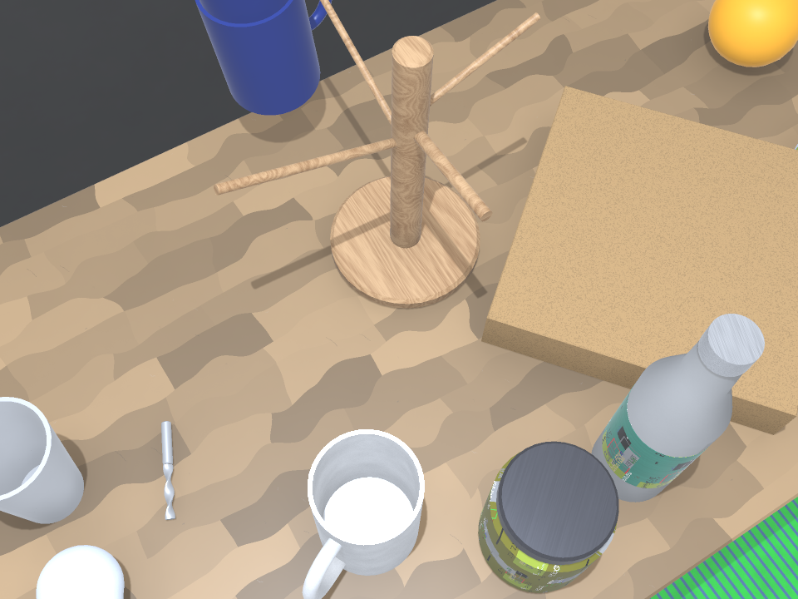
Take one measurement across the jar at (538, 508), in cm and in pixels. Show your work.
Physical size ~ 8.1 cm
Edge pixels: (500, 470), (593, 563)
Size in the image = sqrt((593 - 500)**2 + (563 - 470)**2) = 132 px
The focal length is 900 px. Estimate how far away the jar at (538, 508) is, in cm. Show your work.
Distance from the camera = focal length * physical size / size in the image = 900 * 8.1 / 132 = 55.2 cm
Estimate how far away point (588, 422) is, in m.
0.699
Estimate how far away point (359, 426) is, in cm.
69.5
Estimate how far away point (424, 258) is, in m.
0.746
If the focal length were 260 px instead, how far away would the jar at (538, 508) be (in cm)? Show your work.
Distance from the camera = focal length * physical size / size in the image = 260 * 8.1 / 132 = 16.0 cm
